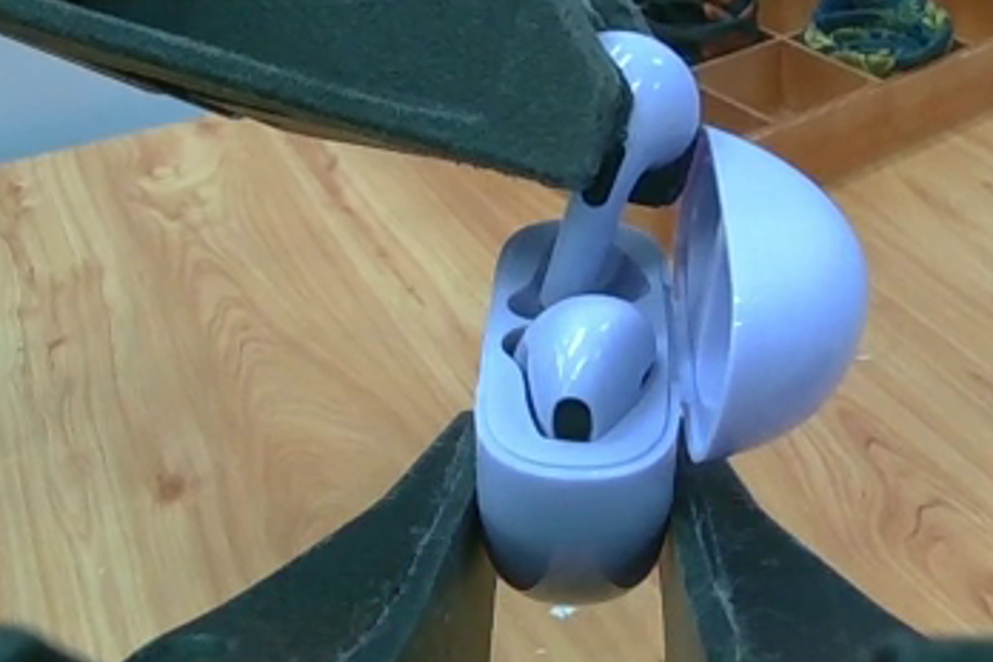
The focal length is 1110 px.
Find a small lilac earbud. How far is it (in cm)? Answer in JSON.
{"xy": [586, 355], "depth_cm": 10.7}
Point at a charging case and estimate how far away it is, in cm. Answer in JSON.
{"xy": [757, 306], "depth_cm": 10.1}
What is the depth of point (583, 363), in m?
0.11
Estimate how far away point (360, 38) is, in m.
0.12
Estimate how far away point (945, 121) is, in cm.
68.5
